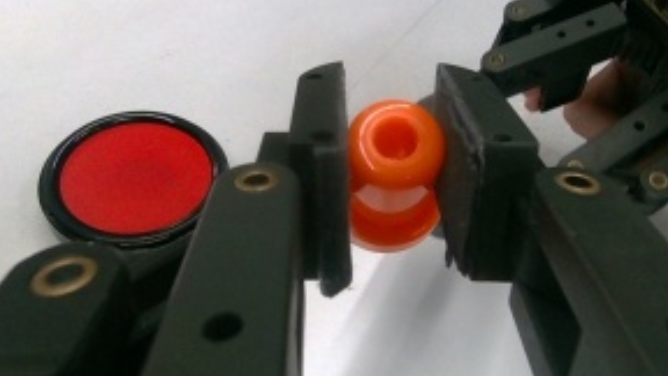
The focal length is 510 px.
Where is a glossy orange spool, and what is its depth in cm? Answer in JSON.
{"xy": [393, 133], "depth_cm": 10.2}
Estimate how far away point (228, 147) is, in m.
0.229
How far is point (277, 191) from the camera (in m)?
0.073
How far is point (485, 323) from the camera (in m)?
0.198
